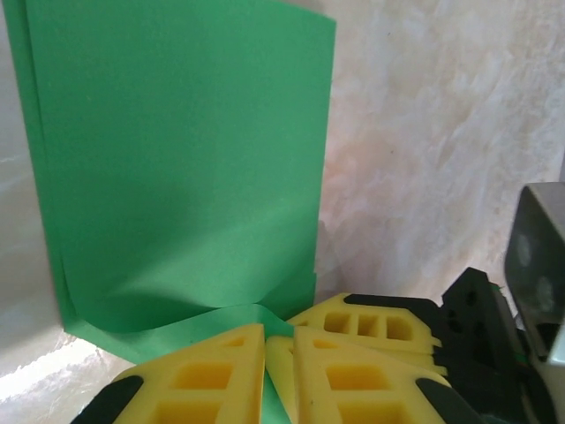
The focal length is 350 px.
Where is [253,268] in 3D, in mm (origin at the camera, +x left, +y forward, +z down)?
(9, 133, 20)

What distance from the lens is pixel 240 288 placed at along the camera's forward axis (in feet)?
0.43

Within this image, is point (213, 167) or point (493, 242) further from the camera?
point (493, 242)

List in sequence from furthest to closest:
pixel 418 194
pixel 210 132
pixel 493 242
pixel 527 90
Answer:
pixel 493 242 → pixel 527 90 → pixel 418 194 → pixel 210 132

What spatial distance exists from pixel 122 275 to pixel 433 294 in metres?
0.23

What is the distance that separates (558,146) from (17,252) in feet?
1.65

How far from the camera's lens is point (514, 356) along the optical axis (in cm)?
11.0

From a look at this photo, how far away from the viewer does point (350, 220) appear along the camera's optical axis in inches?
6.62

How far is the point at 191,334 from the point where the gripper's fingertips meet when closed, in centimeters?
4.0

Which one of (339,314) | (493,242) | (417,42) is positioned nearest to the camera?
(339,314)

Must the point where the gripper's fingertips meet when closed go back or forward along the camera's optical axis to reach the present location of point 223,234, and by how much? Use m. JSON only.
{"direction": "forward", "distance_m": 0.027}

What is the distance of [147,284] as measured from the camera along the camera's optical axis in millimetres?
107

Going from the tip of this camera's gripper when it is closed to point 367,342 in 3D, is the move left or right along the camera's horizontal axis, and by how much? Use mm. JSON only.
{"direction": "right", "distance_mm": 29}

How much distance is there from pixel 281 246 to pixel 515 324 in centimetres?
8.9

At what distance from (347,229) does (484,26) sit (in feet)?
0.53

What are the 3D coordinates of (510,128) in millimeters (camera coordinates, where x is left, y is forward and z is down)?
(-193, 283, -71)

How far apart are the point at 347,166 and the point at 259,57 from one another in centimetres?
6.4

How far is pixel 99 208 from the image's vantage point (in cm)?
9.3

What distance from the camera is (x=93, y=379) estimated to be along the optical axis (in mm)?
103

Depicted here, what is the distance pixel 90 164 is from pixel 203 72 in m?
0.04

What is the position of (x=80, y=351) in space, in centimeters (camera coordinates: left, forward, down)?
(5.6, 9.9, 3.9)

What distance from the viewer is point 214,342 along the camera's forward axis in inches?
3.12

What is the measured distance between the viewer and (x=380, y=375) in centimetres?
6.9

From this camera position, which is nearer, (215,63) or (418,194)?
(215,63)

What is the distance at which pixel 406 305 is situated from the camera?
0.13m

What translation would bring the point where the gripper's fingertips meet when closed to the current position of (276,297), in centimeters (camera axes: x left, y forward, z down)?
(0.1, 5.1, 0.0)

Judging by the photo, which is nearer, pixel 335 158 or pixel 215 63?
pixel 215 63
